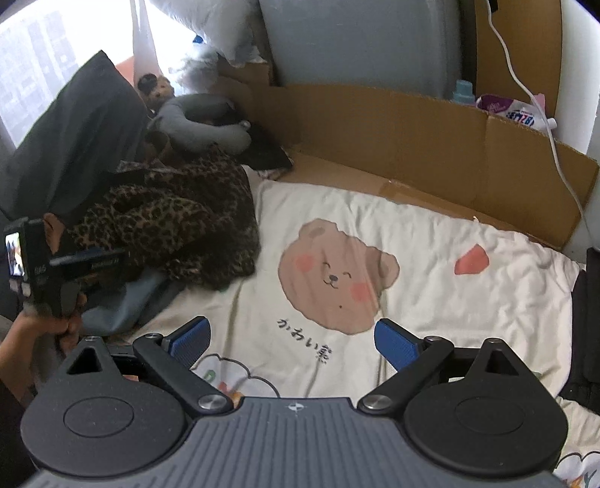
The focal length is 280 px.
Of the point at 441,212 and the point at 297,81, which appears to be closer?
the point at 441,212

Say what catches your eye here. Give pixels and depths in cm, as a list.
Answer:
- blue-grey cloth (127, 304): 43.4 cm
- bear blanket (339, 274): 45.9 cm

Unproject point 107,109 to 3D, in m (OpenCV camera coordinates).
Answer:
(-0.501, -0.357, 0.544)

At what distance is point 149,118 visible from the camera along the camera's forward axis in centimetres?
65.7

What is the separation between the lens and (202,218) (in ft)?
1.541

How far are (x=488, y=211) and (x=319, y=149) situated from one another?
0.472m

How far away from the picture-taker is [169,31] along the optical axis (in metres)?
0.650

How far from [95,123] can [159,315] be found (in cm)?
52.7

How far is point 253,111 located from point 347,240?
1.725ft

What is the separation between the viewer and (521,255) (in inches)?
14.90

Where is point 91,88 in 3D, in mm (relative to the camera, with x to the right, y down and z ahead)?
(-554, -424, 502)

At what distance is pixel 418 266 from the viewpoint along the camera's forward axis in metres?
0.436

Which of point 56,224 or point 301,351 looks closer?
point 301,351

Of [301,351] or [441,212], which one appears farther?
[441,212]

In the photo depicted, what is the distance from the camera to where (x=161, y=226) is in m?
0.456

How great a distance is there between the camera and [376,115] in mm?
555

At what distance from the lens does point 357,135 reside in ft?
2.058

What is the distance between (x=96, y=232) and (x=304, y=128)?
583mm
